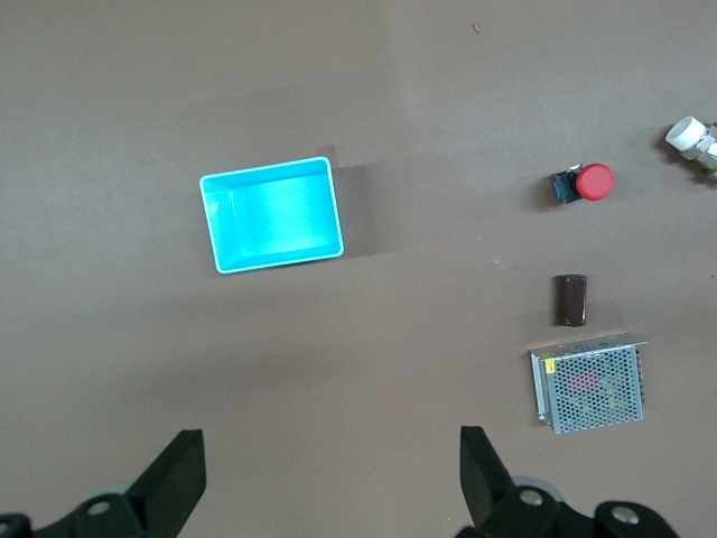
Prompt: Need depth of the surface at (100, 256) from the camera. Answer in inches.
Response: ~22 inches

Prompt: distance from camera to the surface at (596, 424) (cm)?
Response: ~54 centimeters

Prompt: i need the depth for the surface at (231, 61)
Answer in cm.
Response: ~52 centimeters

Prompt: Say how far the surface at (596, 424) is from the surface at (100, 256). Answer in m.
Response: ~0.66 meters

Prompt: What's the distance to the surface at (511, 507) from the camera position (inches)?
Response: ~4 inches

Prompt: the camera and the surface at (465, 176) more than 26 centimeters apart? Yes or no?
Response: yes

